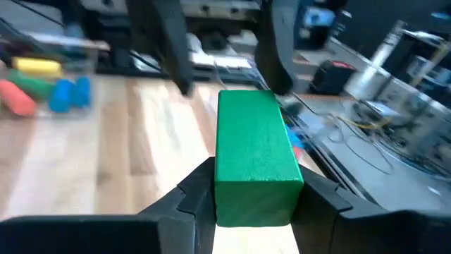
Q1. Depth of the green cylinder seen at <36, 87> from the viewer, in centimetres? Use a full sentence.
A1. In this image, the depth of the green cylinder seen at <36, 87> is roughly 38.0 centimetres.

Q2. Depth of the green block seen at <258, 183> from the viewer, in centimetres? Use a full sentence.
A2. In this image, the depth of the green block seen at <258, 183> is roughly 7.6 centimetres.

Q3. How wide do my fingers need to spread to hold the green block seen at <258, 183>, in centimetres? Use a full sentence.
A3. The width of the green block seen at <258, 183> is 2.9 centimetres.

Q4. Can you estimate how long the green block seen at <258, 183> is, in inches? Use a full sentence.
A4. The true length of the green block seen at <258, 183>, not its pixel size, is 2.5 inches.

